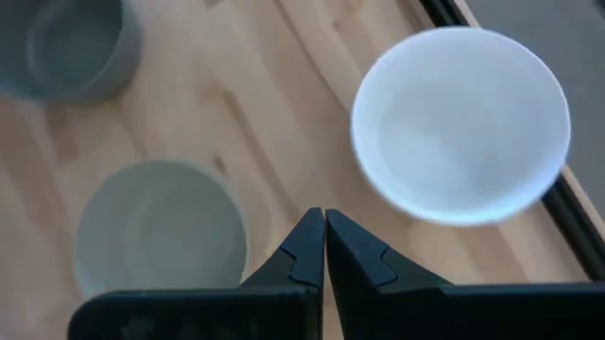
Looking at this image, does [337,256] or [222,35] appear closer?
[337,256]

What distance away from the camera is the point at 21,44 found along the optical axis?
33.2 cm

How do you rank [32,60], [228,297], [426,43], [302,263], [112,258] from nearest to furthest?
[228,297] < [302,263] < [426,43] < [112,258] < [32,60]

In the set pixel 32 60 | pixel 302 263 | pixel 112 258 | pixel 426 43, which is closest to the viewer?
pixel 302 263

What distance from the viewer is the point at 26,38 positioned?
33.5cm

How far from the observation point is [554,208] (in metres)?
0.313

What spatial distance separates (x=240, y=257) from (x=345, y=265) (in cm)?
24.3

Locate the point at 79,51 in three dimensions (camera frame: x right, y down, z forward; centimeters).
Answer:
(-25.1, -13.3, 34.8)

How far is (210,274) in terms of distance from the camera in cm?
32.1

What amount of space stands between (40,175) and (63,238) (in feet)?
0.248

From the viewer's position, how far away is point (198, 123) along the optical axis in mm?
338

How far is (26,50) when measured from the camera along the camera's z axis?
1.102 ft

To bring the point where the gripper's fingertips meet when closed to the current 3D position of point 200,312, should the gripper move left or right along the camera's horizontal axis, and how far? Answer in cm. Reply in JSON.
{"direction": "left", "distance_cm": 2.2}

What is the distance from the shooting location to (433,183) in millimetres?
282

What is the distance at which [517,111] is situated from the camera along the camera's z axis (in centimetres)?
24.4

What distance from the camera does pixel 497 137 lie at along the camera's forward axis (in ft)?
0.852

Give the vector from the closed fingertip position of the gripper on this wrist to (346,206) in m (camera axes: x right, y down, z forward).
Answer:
(0.037, 0.021, 0.216)

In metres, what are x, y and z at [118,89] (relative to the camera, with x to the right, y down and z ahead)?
(-0.204, -0.089, 0.343)

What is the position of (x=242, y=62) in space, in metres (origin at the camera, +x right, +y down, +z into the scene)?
(-0.065, -0.117, 0.342)

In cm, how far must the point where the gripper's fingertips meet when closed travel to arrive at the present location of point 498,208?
18.4

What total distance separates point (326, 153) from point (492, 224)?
0.188 meters

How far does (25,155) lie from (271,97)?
281 mm

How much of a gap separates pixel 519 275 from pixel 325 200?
8.38 inches

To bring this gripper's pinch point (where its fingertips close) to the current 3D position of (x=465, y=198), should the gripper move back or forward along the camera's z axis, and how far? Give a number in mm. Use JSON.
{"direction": "forward", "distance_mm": 147}

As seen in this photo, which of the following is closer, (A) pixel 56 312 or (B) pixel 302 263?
(B) pixel 302 263

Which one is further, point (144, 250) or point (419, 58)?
point (144, 250)

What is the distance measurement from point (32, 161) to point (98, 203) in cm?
13.5
